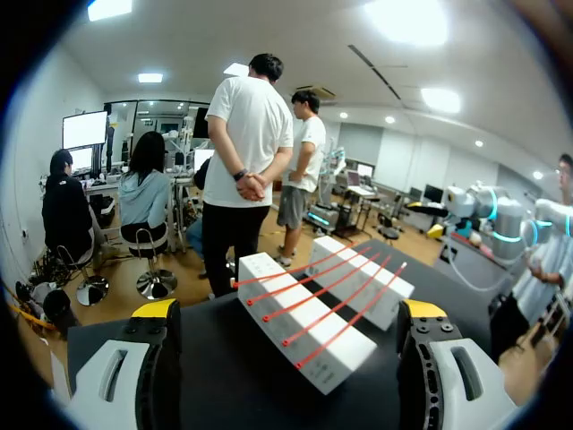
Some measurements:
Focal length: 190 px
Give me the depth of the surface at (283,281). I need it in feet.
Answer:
From the viewpoint of this photo, the surface at (283,281) is 1.0 feet away.
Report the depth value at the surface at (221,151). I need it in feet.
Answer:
The distance from the camera to the surface at (221,151) is 2.2 feet.
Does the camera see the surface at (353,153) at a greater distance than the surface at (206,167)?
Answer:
yep
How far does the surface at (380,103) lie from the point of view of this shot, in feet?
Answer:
The z-distance from the camera to the surface at (380,103) is 10.2 feet.
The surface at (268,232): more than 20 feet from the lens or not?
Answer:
nope
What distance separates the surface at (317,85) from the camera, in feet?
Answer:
Looking through the camera, the surface at (317,85) is about 10.1 feet away.
